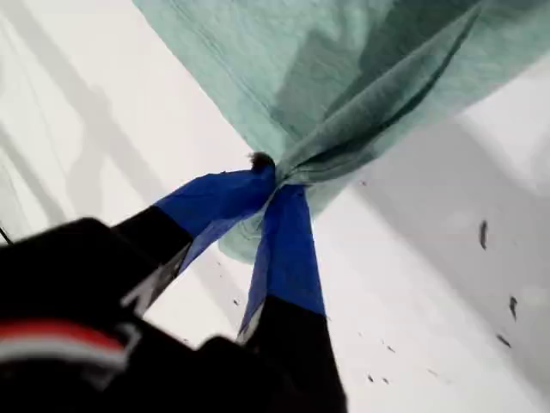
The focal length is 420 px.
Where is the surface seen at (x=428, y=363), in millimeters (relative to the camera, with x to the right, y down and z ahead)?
(72, 73, 197)

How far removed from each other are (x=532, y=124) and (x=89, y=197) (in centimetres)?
30.7

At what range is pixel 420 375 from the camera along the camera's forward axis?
0.202 m

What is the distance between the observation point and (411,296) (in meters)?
0.188

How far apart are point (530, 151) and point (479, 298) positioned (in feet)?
0.207

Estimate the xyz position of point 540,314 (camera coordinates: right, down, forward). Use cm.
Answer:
(10.1, 4.0, 16.0)

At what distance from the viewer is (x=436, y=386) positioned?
7.83 inches

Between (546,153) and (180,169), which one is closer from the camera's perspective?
(546,153)

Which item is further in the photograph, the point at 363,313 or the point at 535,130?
the point at 363,313

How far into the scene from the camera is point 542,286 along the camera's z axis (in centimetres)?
15.6

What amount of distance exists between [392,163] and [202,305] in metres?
0.182

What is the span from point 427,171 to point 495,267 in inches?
1.76

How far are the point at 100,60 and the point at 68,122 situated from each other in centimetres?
7.4

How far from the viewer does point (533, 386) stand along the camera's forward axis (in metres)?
0.172

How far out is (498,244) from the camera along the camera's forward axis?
159 millimetres

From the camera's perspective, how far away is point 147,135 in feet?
0.863

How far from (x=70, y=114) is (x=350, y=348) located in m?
0.247

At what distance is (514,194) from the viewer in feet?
0.489

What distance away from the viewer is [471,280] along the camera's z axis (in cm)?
17.0

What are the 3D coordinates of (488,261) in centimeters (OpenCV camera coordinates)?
(8.3, 2.1, 16.3)

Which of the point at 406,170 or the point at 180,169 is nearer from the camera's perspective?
the point at 406,170
